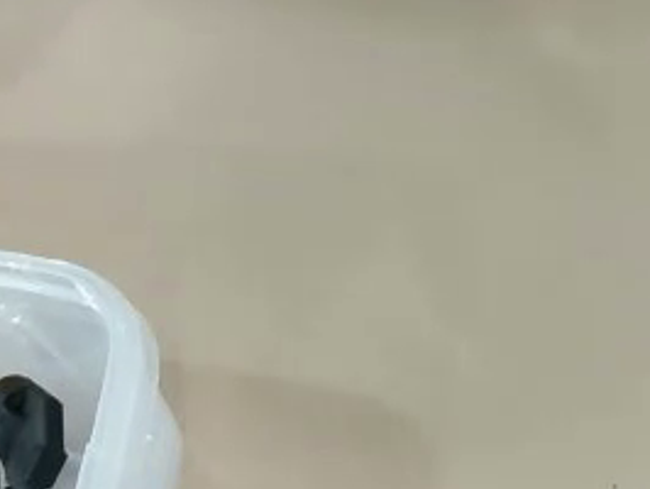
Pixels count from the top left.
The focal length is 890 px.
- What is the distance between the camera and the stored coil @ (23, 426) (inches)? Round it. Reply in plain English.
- Roughly 14 in.
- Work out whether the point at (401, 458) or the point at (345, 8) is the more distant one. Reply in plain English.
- I'd go with the point at (345, 8).
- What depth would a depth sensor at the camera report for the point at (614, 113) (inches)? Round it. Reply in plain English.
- Depth: 17 in.
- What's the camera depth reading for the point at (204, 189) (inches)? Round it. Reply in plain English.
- I'd estimate 18 in.
